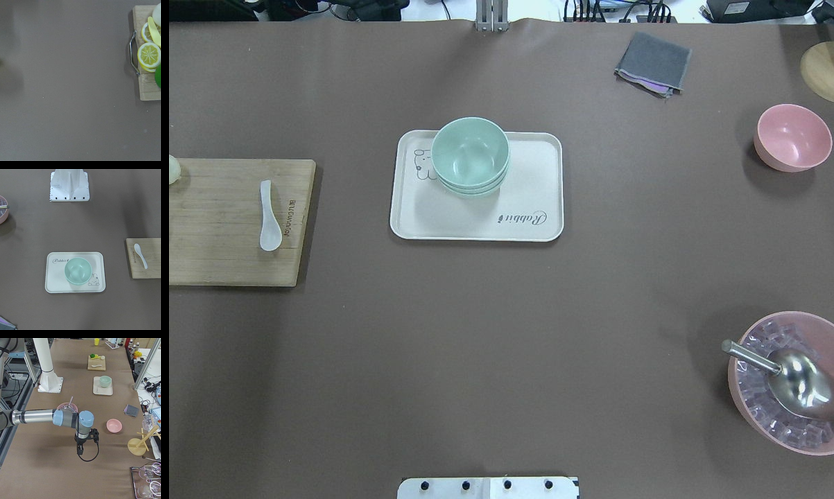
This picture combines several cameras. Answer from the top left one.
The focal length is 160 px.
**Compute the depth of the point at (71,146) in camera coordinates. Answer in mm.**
368 millimeters

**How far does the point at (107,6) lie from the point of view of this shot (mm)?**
402 millimeters

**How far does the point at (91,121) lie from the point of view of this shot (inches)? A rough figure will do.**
15 inches

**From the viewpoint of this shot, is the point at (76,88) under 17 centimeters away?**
no

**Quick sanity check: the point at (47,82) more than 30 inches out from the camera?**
no

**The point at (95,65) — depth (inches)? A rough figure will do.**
15 inches

